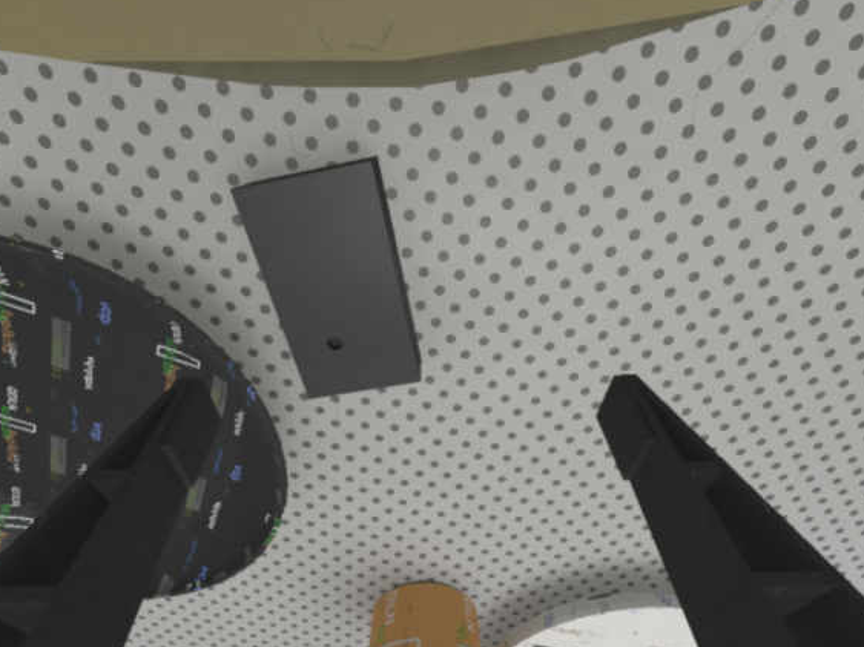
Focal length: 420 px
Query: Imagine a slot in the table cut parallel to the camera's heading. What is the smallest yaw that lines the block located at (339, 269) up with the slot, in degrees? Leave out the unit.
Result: 8
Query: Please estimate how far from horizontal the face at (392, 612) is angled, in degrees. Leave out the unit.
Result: 90
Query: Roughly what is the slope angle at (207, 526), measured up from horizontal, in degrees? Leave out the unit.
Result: 25
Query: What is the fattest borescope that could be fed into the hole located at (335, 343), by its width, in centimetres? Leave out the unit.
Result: 0.7
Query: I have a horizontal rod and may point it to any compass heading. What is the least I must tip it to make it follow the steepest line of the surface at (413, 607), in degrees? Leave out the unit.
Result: 90
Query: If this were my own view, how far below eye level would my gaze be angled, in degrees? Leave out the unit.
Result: 65
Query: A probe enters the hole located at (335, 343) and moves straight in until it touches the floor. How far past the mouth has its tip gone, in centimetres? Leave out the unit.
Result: 0.4
